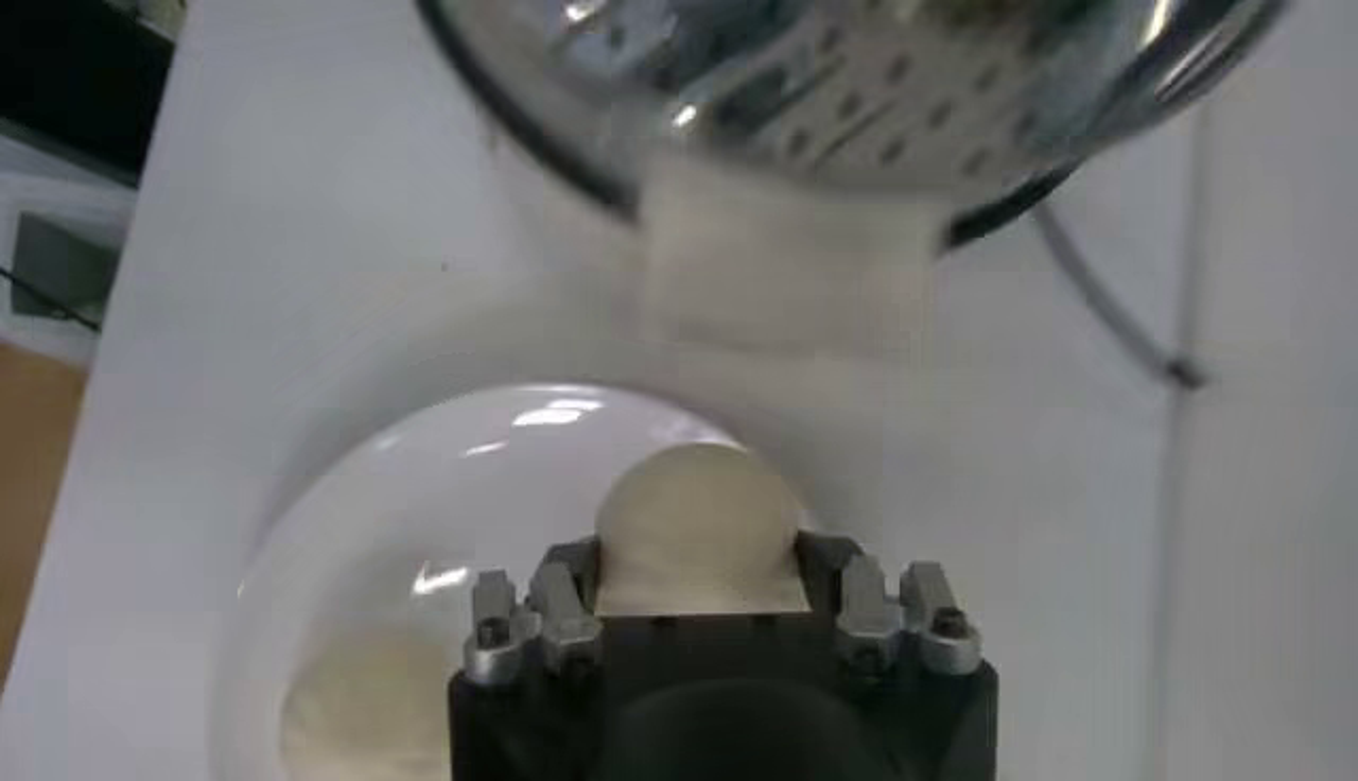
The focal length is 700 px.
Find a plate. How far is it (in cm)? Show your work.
Pixel: (478, 484)
Endpoints: (210, 714), (615, 388)
Apparent span = √((615 - 210)² + (714 - 388)²) = 520 px
Physical span ≈ 23.9 cm
Distance = focal length × physical span / apparent span = 700 × 23.9 / 520 = 32.2 cm
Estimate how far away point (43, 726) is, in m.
0.329
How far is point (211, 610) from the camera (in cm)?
34.4
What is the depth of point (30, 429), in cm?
104.7
